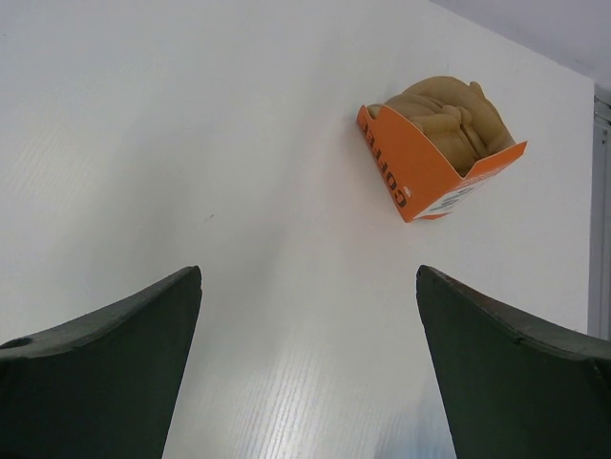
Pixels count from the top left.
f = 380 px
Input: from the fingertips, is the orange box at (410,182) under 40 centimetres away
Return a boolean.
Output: true
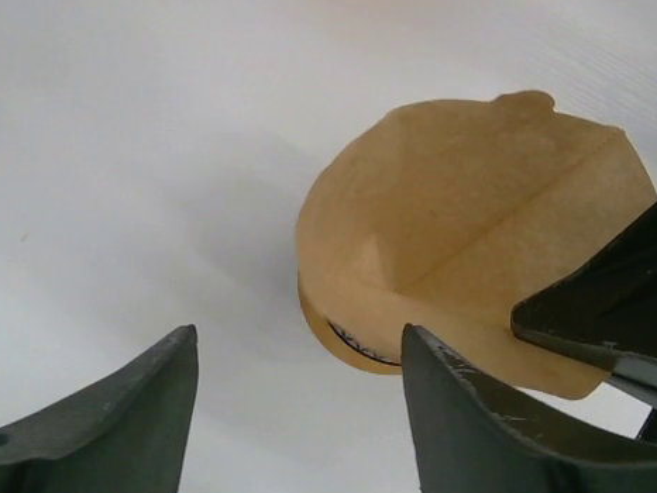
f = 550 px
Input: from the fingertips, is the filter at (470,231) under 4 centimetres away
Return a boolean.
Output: false
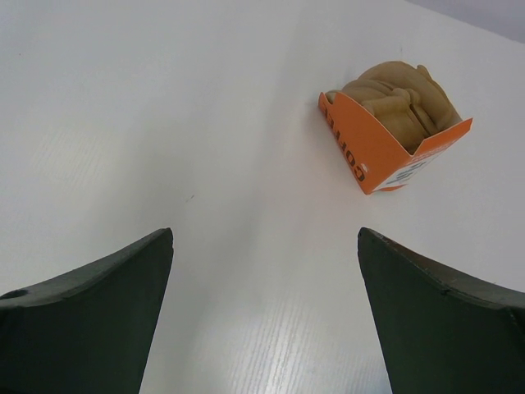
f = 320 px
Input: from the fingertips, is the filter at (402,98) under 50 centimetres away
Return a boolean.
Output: true
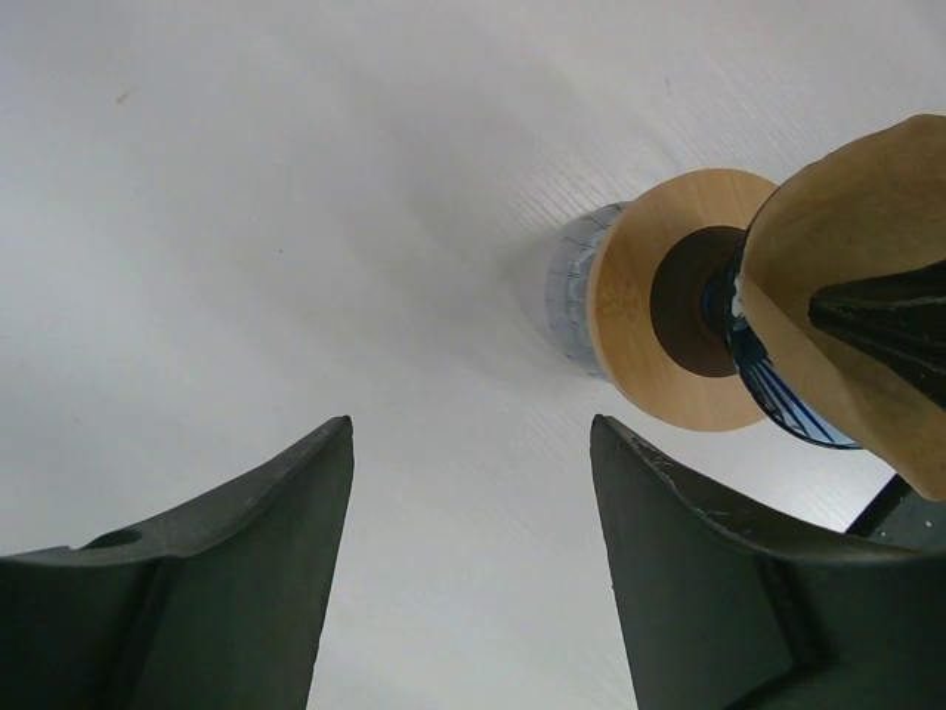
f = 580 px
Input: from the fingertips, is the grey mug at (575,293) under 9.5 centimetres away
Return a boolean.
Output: false
